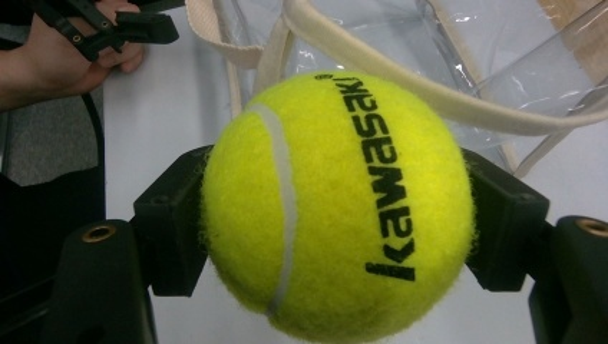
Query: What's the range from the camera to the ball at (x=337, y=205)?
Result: 0.059m.
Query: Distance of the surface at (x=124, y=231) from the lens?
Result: 0.070m.
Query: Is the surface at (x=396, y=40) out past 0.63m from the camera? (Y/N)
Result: N.
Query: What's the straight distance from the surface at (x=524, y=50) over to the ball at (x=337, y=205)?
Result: 0.382m.
